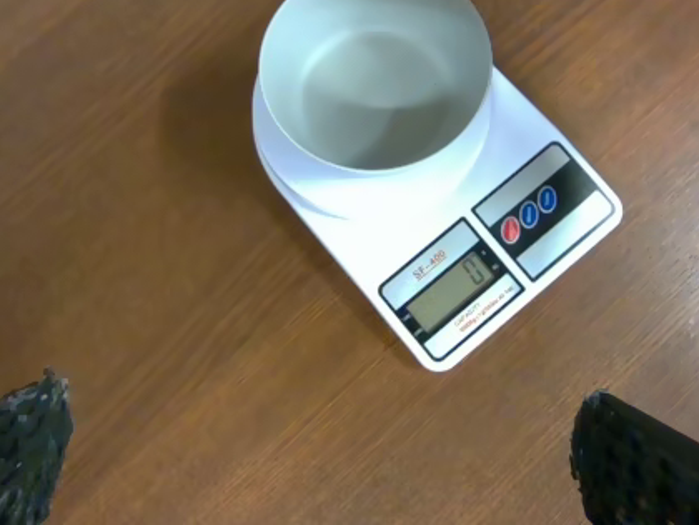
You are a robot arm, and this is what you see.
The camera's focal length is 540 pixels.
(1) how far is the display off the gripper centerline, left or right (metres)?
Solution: right by 0.081
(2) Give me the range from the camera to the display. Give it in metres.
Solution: 0.316
